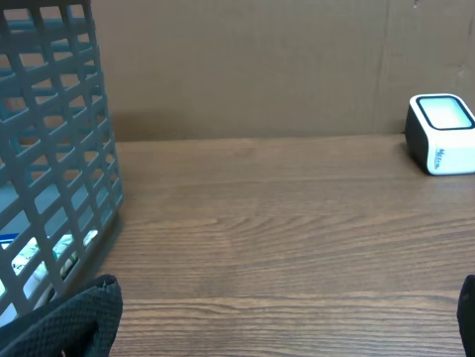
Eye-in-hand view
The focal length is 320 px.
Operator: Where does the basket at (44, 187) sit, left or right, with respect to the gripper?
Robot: left
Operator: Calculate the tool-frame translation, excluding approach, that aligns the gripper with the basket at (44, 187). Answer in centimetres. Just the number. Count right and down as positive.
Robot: (-17.1, 3.3)
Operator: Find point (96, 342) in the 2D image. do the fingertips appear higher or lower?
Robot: higher
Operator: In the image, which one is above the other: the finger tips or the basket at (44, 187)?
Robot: the basket at (44, 187)
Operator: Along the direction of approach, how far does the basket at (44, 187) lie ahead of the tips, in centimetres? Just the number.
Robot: 13.0
